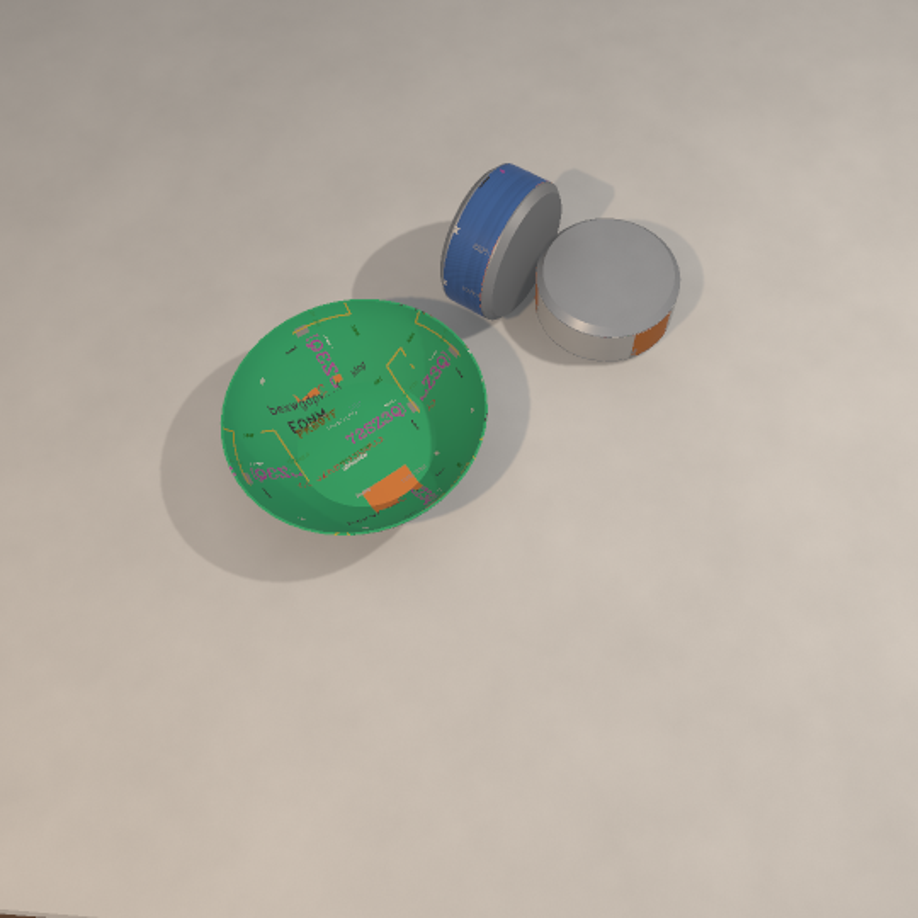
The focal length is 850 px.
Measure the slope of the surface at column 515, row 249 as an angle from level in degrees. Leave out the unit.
89
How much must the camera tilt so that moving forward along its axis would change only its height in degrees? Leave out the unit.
25
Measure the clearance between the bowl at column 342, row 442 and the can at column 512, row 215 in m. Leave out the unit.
0.020
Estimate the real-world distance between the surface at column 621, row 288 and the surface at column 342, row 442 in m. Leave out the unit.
0.184
